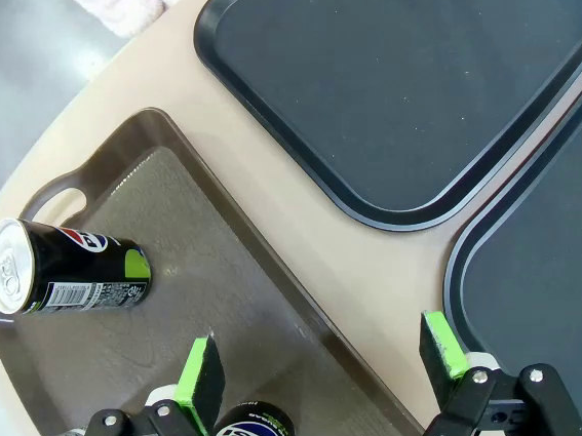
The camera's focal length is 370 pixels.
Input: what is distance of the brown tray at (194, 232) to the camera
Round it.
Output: The camera is 0.26 metres from the brown tray at (194, 232).
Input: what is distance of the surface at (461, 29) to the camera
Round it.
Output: The camera is 0.25 metres from the surface at (461, 29).
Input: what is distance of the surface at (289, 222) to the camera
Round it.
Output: The camera is 0.25 metres from the surface at (289, 222).
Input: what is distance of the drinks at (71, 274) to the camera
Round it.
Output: The camera is 0.18 metres from the drinks at (71, 274).
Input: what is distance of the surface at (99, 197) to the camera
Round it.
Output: The camera is 0.28 metres from the surface at (99, 197).
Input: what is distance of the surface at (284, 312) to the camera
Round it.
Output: The camera is 0.24 metres from the surface at (284, 312).
